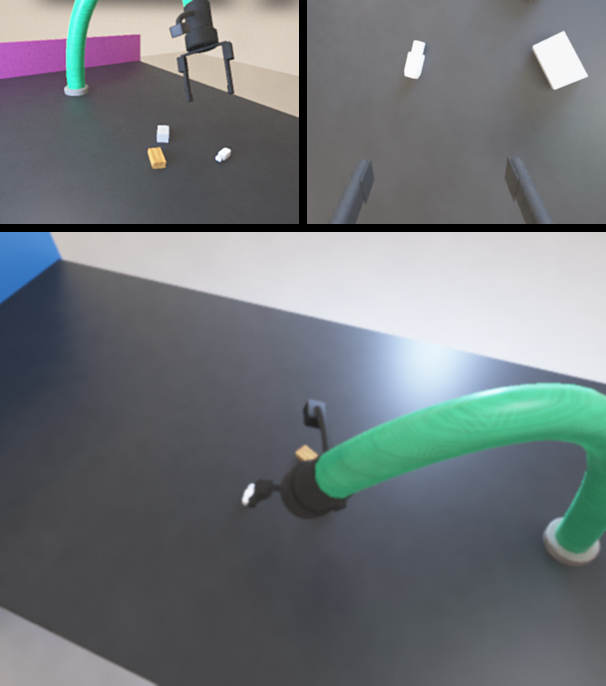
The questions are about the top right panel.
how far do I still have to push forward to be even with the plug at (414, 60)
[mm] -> 130 mm
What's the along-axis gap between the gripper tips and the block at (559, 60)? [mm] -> 65 mm
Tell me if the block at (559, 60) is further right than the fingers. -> Yes
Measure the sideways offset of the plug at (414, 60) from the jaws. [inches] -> Left by 1 in
